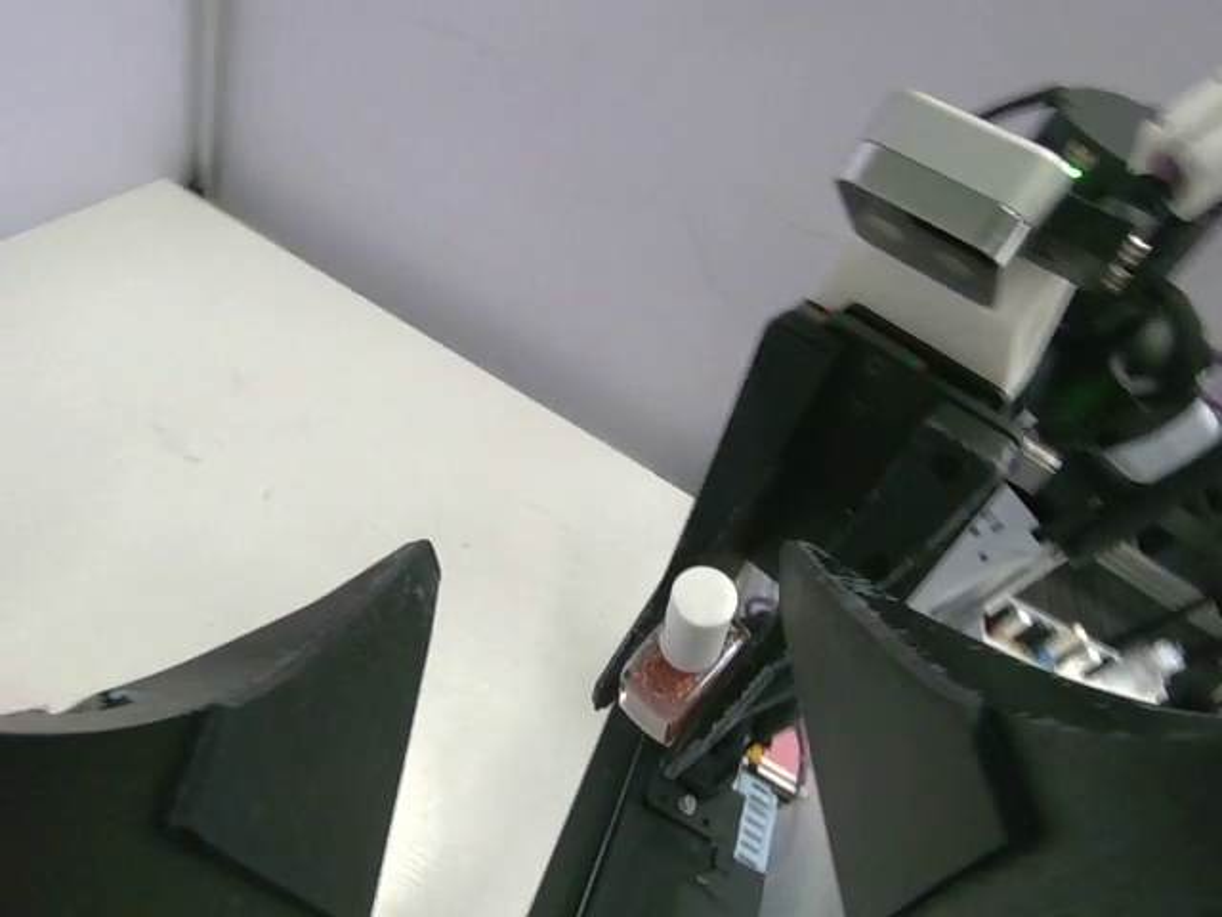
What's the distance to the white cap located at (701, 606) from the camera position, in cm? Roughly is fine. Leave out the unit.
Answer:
18
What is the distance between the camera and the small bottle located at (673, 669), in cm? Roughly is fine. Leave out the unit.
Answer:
20
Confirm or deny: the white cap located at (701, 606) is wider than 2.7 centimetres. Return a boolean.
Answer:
false
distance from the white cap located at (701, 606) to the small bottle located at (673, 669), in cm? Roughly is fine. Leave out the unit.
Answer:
3
